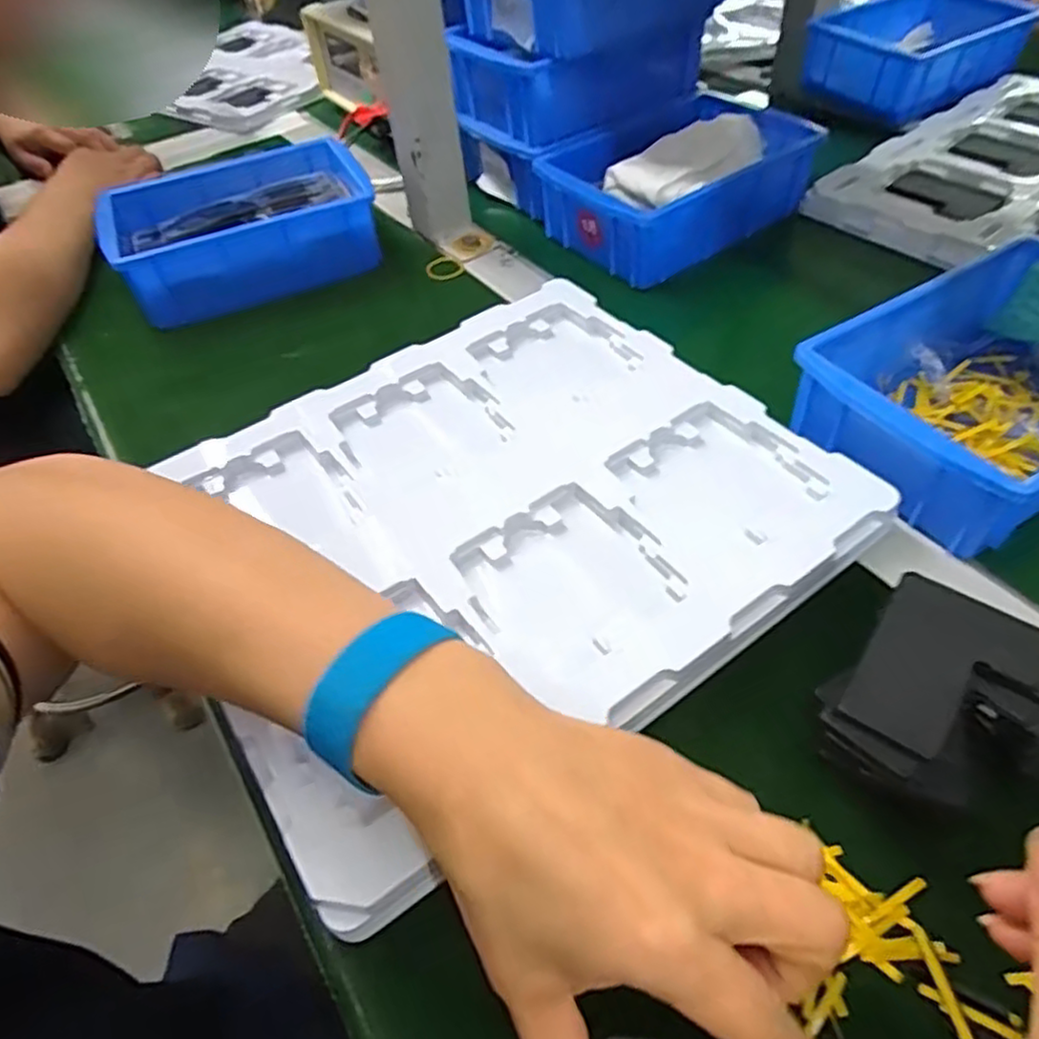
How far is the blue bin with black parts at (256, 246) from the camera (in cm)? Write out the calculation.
Edges: (105, 260), (373, 188)
Actual size: about 23.2 cm
Size in the image = sqrt((373 - 105)^2 + (260 - 188)^2) = 278 px
Focal length: about 690 px
Distance = focal length * actual size / size in the image = 690 * 23.2 / 278 = 57.6 cm
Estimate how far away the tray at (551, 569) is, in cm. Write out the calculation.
Edges: (325, 928), (897, 491)
Actual size: about 39.1 cm
Size in the image = sqrt((897 - 325)^2 + (928 - 491)^2) = 720 px
Distance = focal length * actual size / size in the image = 690 * 39.1 / 720 = 37.5 cm
